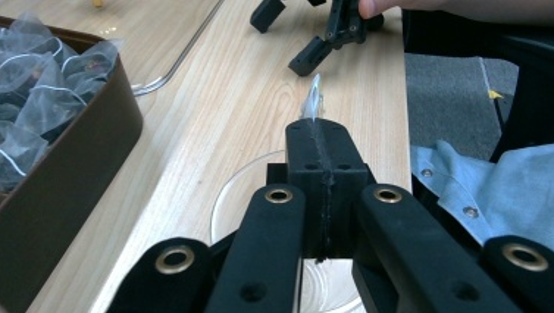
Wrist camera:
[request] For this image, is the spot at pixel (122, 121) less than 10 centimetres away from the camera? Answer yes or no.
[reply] No
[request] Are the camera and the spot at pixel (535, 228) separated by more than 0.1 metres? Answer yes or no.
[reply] Yes
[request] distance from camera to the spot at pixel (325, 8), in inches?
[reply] About 15.7 inches
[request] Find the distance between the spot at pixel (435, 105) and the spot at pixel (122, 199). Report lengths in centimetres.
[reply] About 121.0 centimetres
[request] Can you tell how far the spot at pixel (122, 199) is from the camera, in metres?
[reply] About 0.228 metres
